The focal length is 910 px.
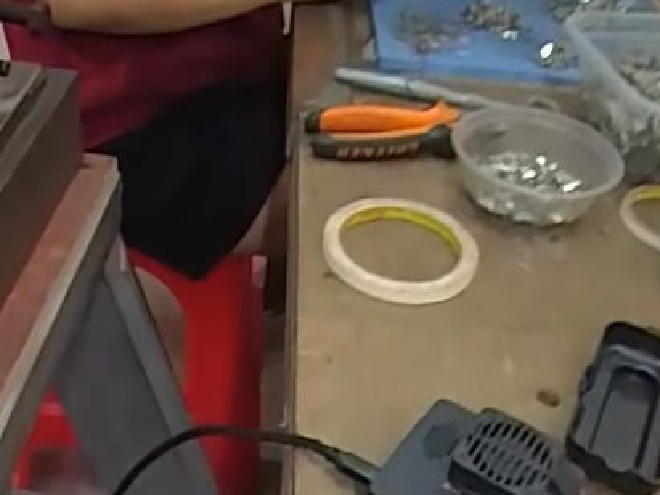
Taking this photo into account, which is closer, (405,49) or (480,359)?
(480,359)

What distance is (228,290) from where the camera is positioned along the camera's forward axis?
4.330ft

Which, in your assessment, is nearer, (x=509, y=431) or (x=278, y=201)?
(x=509, y=431)

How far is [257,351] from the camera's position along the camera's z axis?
55.56 inches

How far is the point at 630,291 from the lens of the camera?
1.865 feet

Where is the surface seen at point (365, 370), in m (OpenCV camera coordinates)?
(0.019, 0.066, 0.490)

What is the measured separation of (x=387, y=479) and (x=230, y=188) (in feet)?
1.784

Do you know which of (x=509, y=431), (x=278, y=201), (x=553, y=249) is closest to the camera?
(x=509, y=431)

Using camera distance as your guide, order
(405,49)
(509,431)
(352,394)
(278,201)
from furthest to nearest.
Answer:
(278,201)
(405,49)
(352,394)
(509,431)

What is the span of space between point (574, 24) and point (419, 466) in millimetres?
443

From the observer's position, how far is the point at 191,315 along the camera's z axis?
1.314 m

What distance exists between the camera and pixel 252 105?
101.5cm

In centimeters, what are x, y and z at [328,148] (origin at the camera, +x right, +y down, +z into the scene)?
(-0.1, -7.1, 64.6)

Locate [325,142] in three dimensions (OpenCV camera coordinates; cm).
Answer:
(-0.3, -7.5, 64.7)

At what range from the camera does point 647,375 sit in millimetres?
508

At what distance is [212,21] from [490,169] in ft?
1.057

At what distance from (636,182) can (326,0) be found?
1.147 feet

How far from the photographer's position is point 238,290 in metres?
1.328

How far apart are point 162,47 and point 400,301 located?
404 mm

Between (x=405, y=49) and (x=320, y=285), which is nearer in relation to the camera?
(x=320, y=285)

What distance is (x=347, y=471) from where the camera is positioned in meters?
0.433

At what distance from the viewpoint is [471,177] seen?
62.9cm

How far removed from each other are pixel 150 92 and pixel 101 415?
32.4cm
